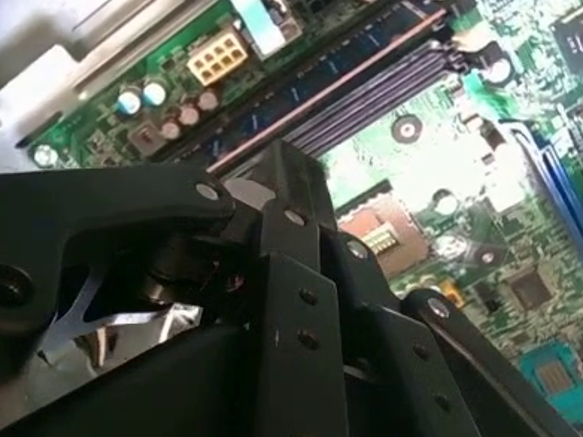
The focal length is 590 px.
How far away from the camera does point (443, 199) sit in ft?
0.80

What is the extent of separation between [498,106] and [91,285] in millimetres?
177

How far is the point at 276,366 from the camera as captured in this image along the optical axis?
75mm

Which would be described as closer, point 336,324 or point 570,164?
point 336,324

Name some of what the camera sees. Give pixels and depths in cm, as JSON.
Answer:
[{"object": "ram", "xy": [337, 58], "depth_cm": 18.9}]

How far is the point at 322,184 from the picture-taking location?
15.2 cm

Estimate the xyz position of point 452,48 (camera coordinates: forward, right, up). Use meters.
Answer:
(0.195, 0.053, 0.057)

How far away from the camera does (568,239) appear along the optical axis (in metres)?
0.26

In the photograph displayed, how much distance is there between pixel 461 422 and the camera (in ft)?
0.27

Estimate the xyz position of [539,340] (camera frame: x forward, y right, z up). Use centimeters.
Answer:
(29.4, 12.0, -5.9)

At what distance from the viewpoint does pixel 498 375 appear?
0.343ft

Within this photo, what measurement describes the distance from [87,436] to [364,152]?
0.18 m

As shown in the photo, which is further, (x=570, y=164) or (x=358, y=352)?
(x=570, y=164)

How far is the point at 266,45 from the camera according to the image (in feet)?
0.60

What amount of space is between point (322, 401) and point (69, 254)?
4.2 centimetres

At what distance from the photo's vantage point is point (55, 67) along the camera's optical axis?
0.21 m

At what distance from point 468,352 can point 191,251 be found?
2.11 inches

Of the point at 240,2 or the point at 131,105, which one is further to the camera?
the point at 131,105
